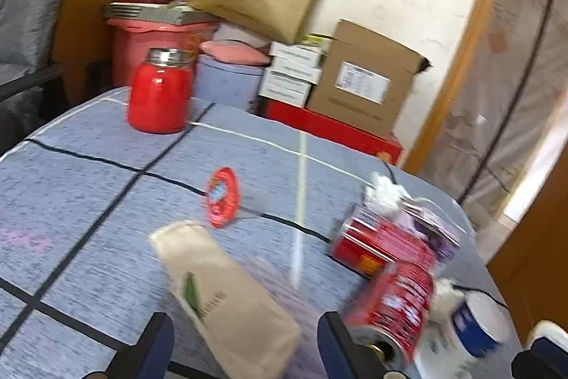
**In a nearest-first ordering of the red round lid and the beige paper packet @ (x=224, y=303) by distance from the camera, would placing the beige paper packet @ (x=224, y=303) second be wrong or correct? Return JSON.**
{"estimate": "wrong"}

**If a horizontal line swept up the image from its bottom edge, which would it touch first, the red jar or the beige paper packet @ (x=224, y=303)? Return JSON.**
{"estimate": "the beige paper packet"}

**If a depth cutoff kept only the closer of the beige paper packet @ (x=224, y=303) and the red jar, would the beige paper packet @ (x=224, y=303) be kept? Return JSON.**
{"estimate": "yes"}

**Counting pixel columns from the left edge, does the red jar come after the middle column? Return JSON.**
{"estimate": "no"}

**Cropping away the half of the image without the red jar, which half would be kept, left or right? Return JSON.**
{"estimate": "left"}

